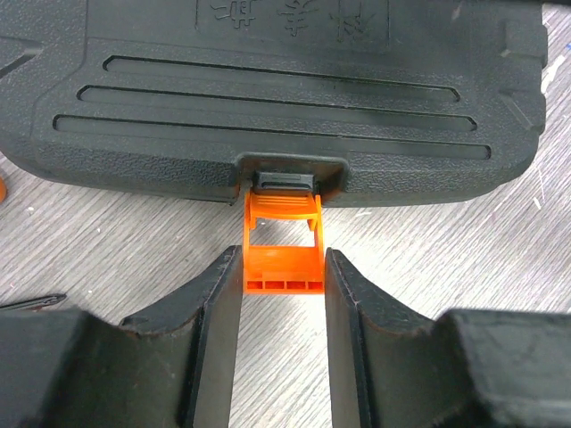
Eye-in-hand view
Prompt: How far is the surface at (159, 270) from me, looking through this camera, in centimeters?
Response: 19.1 centimeters, roughly.

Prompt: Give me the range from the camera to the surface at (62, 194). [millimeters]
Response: The depth is 184 millimeters.

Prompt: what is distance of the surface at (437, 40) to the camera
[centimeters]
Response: Looks like 14.9 centimeters.

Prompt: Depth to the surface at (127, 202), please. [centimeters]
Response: It's roughly 19.0 centimeters from the lens.

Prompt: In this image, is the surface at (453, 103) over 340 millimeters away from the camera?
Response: no

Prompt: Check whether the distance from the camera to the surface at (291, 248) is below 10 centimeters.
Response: no

